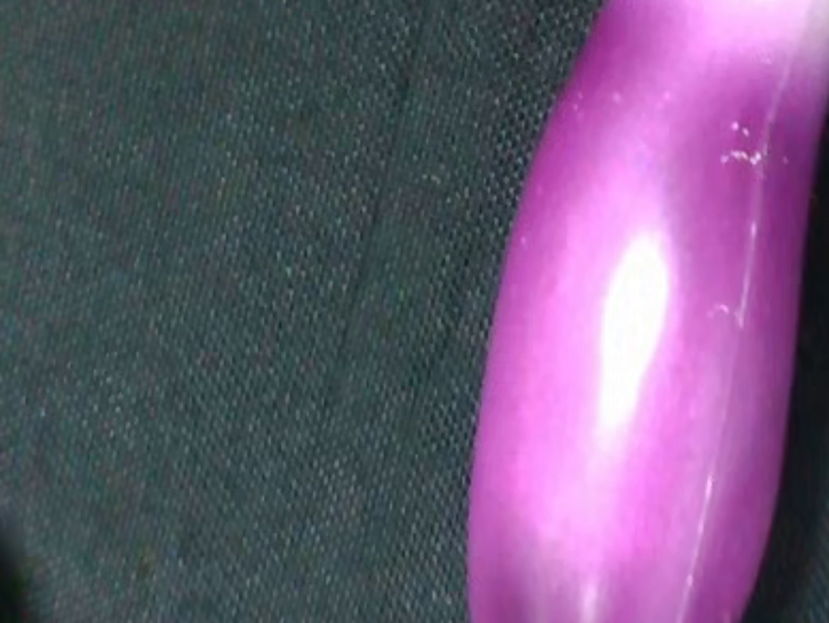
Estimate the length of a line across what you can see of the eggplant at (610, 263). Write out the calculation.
Actual size ≈ 4.6 cm
Edges: (508, 240), (801, 307)
Size in pixels = √((801 - 508)² + (307 - 240)²) = 301 px
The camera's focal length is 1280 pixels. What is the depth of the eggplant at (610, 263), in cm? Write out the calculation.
Depth = focal length · actual size / size in pixels = 1280 · 4.6 / 301 = 19.6 cm
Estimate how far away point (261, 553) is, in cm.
24.7
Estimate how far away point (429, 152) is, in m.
0.234
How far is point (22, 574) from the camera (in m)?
0.253
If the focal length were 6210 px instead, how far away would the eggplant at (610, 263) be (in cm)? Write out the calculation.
Depth = focal length · actual size / size in pixels = 6210 · 4.6 / 301 = 94.9 cm
